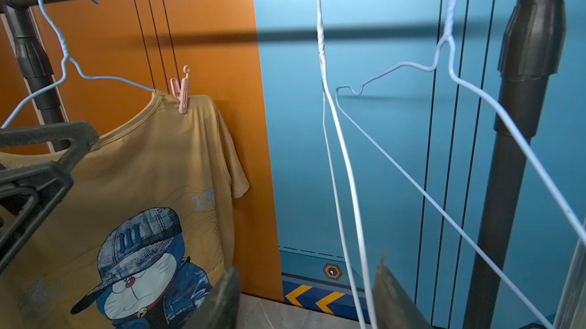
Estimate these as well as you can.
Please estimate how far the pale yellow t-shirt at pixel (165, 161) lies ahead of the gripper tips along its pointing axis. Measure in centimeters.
31.1
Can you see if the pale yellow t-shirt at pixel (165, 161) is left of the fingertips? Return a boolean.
true
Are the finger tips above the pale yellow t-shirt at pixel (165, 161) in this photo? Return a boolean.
false
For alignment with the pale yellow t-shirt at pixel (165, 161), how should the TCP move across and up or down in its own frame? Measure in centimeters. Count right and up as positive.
-24.0, -15.7
